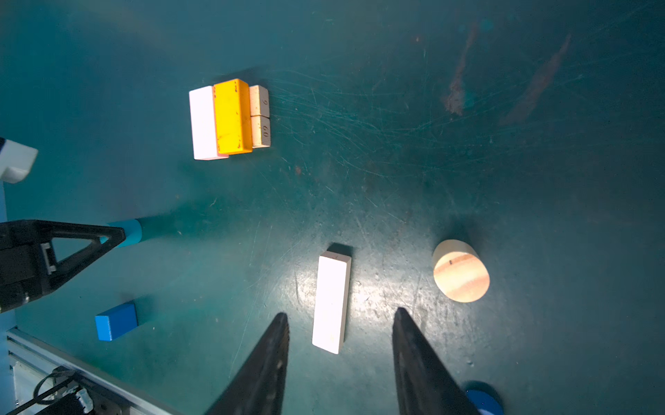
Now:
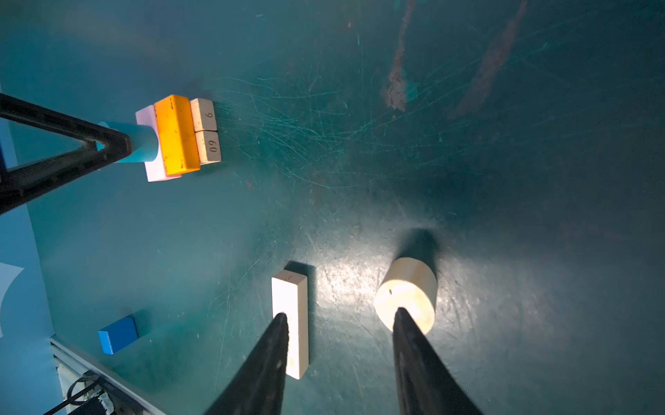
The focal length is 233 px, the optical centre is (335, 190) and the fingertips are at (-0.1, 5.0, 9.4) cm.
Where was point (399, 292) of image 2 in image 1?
[458, 263]
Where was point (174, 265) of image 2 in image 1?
[197, 247]
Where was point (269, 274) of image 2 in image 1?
[311, 254]
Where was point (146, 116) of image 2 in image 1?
[202, 96]
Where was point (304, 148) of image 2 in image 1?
[362, 140]
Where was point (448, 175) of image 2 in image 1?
[494, 171]
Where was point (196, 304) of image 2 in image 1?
[220, 286]
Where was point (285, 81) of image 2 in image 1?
[348, 80]
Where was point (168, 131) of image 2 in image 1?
[227, 112]
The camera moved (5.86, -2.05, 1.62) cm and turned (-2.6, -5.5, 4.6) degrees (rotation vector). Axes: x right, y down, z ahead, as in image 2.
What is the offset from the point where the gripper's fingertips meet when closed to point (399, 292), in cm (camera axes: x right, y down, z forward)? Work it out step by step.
Same point in image 1: (458, 263)
Lens distortion: small
Corrected for the turn = (458, 263) rotated by (2.6, 5.5, -4.6) degrees = (492, 244)
Shift in x = 492 - 399 = 93 px
Pixels from centre = 492 - 335 = 157 px
Depth = (focal length * move right - pixels from centre * move ahead) / shift = (233 * 5.86 - 157 * 1.62) / 93 = (1365.38 - 254.34) / 93 = 1111.04 / 93 = 11.9 cm
Right of the camera: about 3.3 cm
Down from the camera: about 5.0 cm
Offset = (right, down, depth) - fingertips = (3.3, 5.0, 11.9) - (-0.1, 5.0, 9.4) = (3.4, 0.0, 2.5) cm
Is that point where the fingertips would close? no
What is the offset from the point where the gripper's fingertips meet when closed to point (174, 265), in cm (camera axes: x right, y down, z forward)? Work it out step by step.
Same point in image 1: (197, 247)
Lens distortion: small
Corrected for the turn = (197, 247) rotated by (2.6, 5.5, -4.6) degrees = (231, 243)
Shift in x = 231 - 174 = 57 px
Pixels from centre = 231 - 335 = -104 px
Depth = (focal length * move right - pixels from centre * move ahead) / shift = (233 * 5.86 - (-104) * 1.62) / 57 = (1365.38 - (-168.48)) / 57 = 1533.86 / 57 = 26.9 cm
Right of the camera: about -18.6 cm
Down from the camera: about 8.2 cm
Offset = (right, down, depth) - fingertips = (-18.6, 8.2, 26.9) - (-0.1, 5.0, 9.4) = (-18.5, 3.2, 17.5) cm
Is that point where the fingertips would close? no
